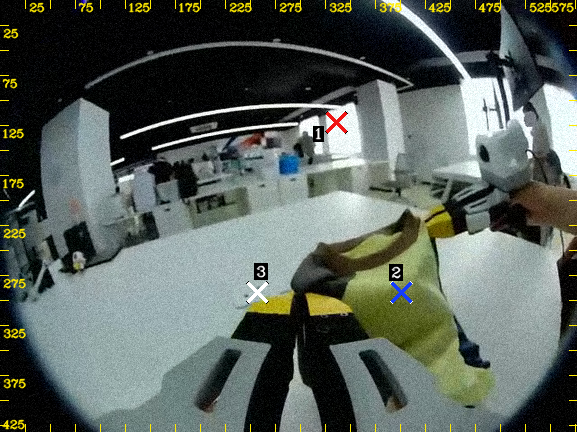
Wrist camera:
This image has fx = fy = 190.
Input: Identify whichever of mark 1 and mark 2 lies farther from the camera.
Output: Mark 1
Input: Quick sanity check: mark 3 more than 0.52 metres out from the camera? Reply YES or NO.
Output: NO
